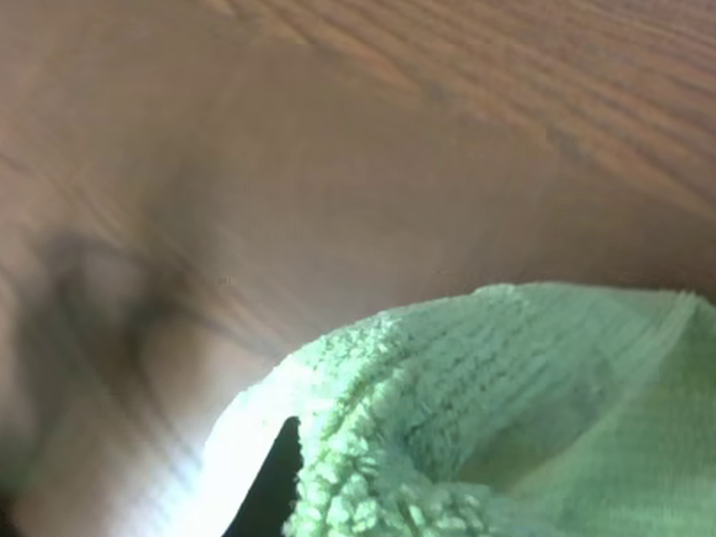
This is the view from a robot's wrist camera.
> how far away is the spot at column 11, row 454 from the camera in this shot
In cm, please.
About 36.6 cm.
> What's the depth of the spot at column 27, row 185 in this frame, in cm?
Roughly 42.1 cm from the viewpoint.
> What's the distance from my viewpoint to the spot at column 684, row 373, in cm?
26.7 cm, roughly.
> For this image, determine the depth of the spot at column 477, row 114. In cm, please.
It's 33.5 cm away.
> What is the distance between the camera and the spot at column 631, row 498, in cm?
Its depth is about 25.4 cm.
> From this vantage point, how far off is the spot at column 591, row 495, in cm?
It's 25.2 cm away.
